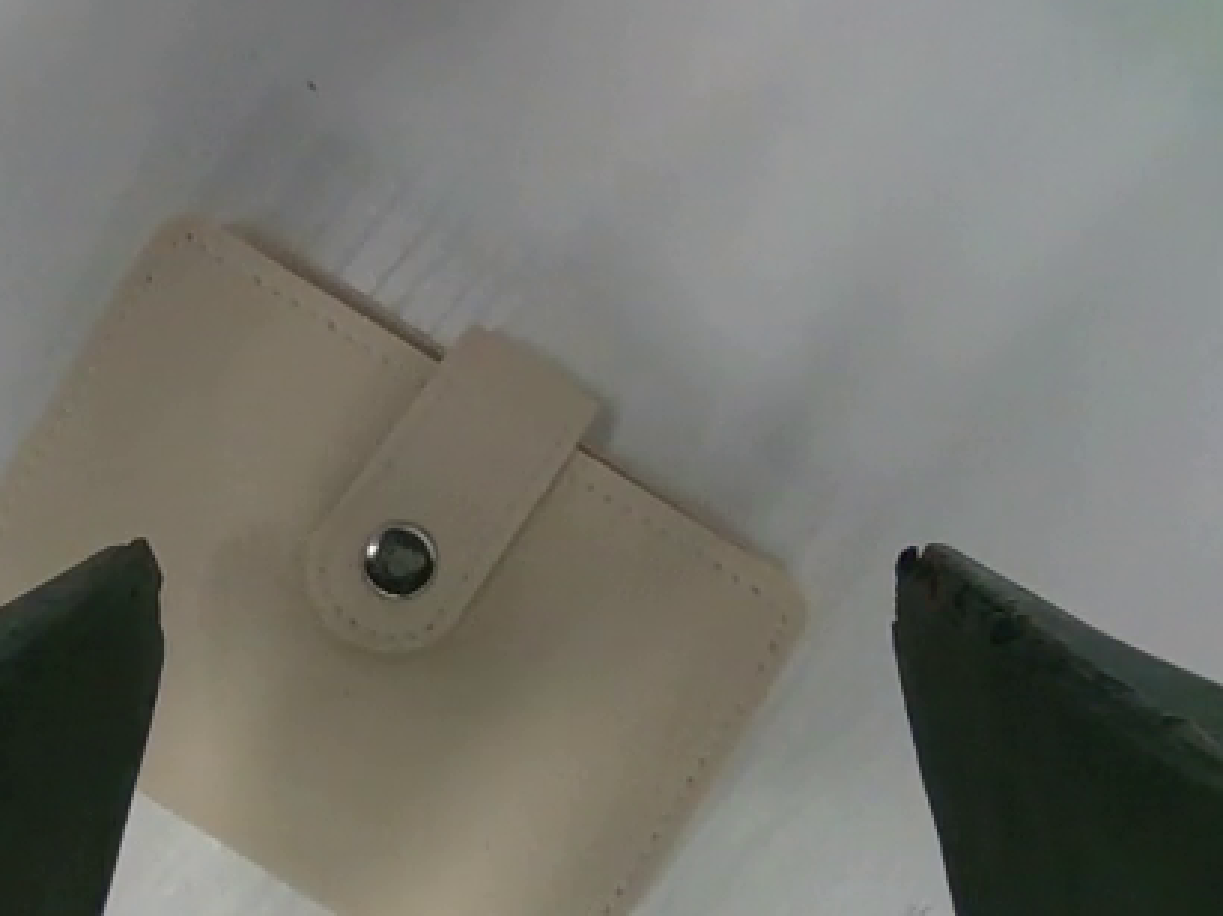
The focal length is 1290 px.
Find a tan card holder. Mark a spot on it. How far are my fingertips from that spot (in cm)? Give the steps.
Where the fingertips would meet: pixel (522, 571), depth: about 15.0 cm
Tan card holder: pixel (475, 645), depth: about 18.8 cm
Forward = object depth - fingertip depth = 18.8 - 15.0 = 3.8 cm
Right of the fingertips: about -0.7 cm
Down from the fingertips: about 1.5 cm
Total distance = sqrt(forward^2 + right^2 + down^2) = sqrt(3.8^2 + (-0.7)^2 + 1.5^2) = 4.1 cm
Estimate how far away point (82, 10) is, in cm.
19.4
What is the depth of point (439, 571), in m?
0.18
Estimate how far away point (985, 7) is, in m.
0.19
